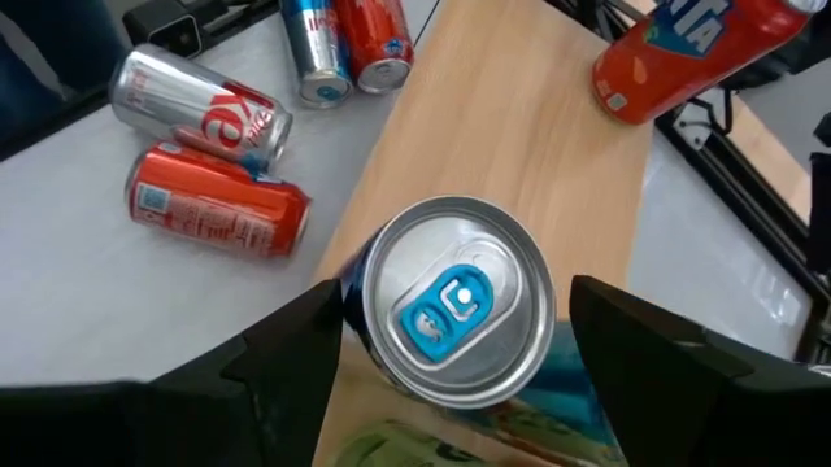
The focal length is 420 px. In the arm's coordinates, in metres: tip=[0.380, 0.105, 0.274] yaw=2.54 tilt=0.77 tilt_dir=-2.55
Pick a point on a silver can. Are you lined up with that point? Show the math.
Silver can: at (447, 301)
Where the gripper would land, going straight down: (456, 304)
Gap right in the picture ≈ -0.008 m
Gap up in the picture ≈ -0.002 m
Picture right, in the arm's axes = (cos(yaw), sin(yaw)) = (cos(2.54), sin(2.54)) = (-0.824, 0.566)
Picture up, in the arm's axes = (-sin(yaw), cos(yaw)) = (-0.566, -0.824)
Move = gap right * picture right + gap up * picture up = -0.008 * (-0.824, 0.566) + (-0.002) * (-0.566, -0.824) = (0.008, -0.003) m
Goal = tip + move = (0.380, 0.105) + (0.008, -0.003) = (0.388, 0.102) m
Length of the move = sqrt(0.008^2 + (-0.003)^2) = 0.009 m
Lined up (within 0.02 m)? 0.009 < 0.02, so yes
